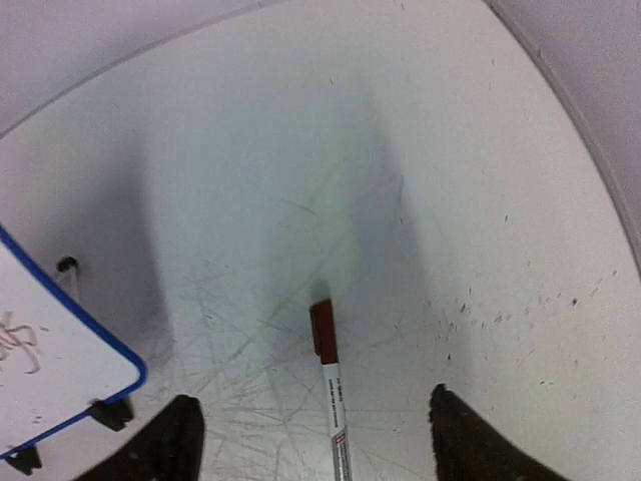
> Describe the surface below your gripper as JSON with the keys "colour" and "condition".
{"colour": "white", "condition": "scuffed and marked"}
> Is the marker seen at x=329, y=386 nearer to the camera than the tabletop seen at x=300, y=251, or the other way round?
Going with the marker.
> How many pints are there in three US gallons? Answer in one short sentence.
There are 24 US pints in three US gallons.
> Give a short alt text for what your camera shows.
Red-capped marker between gripper fingers, beside a whiteboard
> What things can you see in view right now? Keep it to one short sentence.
I can see a marker with a dark red cap, part of a blue-edged white board with black feet, and my two dark gripper fingers on a scuffed white surface.
